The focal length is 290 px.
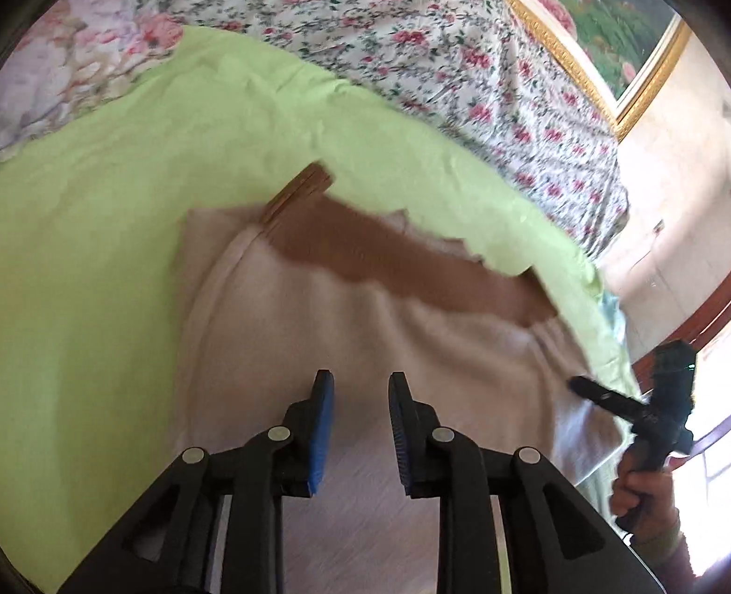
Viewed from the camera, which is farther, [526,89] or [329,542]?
[526,89]

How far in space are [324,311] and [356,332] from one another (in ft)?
0.07

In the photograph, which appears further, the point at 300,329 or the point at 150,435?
the point at 300,329

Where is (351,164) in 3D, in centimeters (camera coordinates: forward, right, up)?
(33.4, -1.7, 16.5)

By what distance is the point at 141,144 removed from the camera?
17.9 cm

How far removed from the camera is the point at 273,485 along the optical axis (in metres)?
0.06

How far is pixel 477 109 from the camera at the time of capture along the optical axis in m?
0.39

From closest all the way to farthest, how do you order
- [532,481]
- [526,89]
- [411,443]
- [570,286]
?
1. [532,481]
2. [411,443]
3. [526,89]
4. [570,286]

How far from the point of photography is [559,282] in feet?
1.74

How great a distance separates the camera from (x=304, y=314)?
0.16 meters

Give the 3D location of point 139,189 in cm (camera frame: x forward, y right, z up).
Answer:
(15.8, -17.0, 8.3)

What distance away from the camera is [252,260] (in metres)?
0.16

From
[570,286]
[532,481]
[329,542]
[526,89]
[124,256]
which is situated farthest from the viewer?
[570,286]

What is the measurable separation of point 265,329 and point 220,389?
40 mm

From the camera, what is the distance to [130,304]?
11.9 cm

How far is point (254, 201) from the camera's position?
0.706ft

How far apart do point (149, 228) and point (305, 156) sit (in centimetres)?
20.1

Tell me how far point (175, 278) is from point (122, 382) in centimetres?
7.0

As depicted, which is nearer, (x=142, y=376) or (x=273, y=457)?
(x=273, y=457)

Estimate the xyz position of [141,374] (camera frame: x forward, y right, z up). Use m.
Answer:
(0.105, -0.109, -0.037)

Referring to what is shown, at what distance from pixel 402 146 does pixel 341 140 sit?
104mm

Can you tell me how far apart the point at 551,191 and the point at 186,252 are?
2.330ft

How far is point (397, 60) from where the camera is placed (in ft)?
1.08
